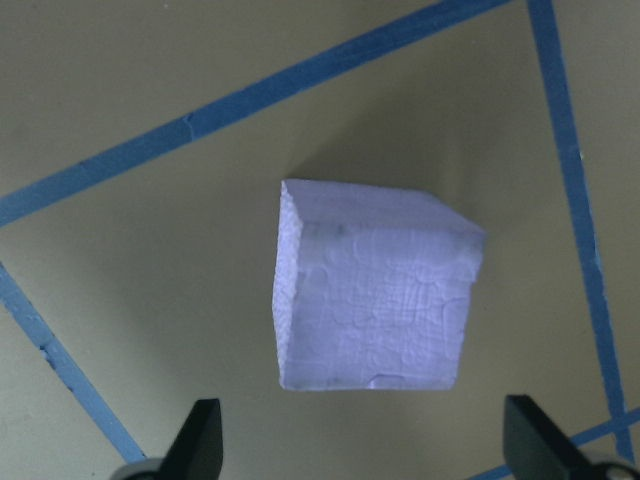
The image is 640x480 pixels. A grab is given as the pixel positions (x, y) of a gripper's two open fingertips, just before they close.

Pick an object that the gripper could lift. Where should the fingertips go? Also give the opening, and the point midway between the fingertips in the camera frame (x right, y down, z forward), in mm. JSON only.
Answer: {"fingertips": [[258, 331], [469, 209]], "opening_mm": 90, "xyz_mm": [13, 13, 171]}

